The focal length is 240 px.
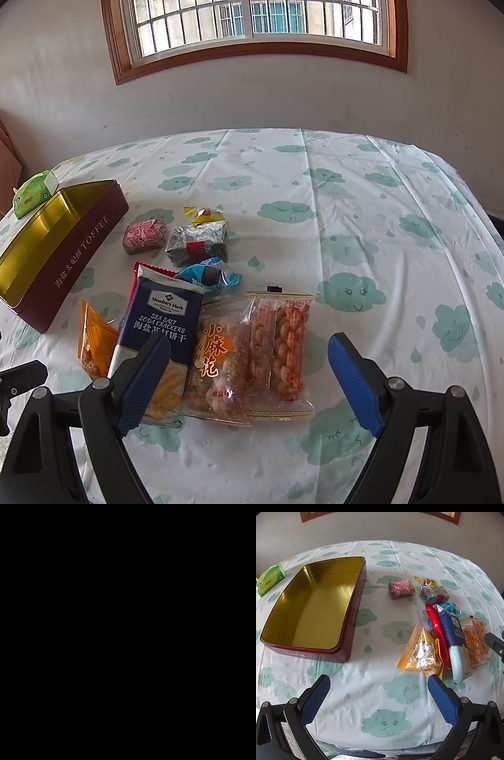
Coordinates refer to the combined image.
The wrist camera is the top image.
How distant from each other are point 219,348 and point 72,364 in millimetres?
158

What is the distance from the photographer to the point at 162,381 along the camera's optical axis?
0.132 meters

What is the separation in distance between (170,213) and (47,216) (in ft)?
0.870

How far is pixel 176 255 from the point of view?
22.7 centimetres

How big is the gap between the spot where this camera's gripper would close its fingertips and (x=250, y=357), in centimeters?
3.5

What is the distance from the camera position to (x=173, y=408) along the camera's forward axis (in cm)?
12.5

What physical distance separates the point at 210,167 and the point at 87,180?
1.061 ft

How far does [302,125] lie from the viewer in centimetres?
107.0

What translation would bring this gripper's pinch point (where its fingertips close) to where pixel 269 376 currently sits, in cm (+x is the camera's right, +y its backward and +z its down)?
(1.3, -1.8, 3.8)

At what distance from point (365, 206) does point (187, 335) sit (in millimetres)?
270

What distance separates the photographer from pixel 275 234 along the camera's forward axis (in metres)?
0.265

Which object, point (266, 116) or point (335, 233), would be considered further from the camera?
point (266, 116)

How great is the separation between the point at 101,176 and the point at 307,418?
576mm

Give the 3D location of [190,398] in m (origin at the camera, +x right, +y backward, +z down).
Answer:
(-0.041, -0.134, 0.098)

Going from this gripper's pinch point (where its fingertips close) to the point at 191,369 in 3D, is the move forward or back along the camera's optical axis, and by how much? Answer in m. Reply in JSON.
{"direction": "forward", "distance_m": 0.021}

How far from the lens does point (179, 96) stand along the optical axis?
1033 millimetres

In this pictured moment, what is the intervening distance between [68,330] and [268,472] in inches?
9.18

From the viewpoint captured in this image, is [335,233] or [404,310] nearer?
[404,310]

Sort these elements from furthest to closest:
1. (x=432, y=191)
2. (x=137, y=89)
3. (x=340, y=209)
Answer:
(x=137, y=89)
(x=432, y=191)
(x=340, y=209)

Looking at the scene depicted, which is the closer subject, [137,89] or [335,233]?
[335,233]

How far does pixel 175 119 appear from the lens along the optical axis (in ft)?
3.696

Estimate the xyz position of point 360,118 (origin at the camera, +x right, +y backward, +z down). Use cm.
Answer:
(54.8, -97.6, -67.9)

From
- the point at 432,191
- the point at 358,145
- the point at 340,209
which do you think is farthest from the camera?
the point at 358,145

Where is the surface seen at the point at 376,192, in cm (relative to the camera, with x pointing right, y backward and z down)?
(19.0, -32.0, -9.4)

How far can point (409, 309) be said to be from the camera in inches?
7.28

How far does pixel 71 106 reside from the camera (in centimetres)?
105.5

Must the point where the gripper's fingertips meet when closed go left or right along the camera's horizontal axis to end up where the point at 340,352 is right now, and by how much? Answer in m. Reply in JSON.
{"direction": "right", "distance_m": 0.041}
